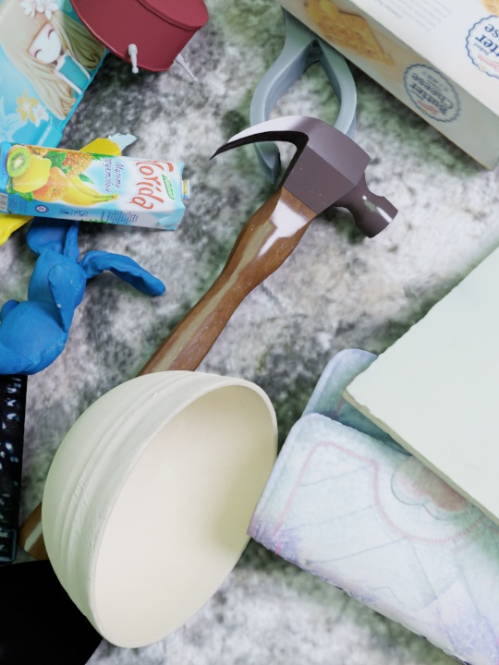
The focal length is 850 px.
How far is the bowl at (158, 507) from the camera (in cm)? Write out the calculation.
Endpoints: (147, 373), (147, 645)
Actual size ~ 14.7 cm
Size in pixels = 645 - 373 = 272 px
Depth = focal length * actual size / size in pixels = 850 * 14.7 / 272 = 45.9 cm
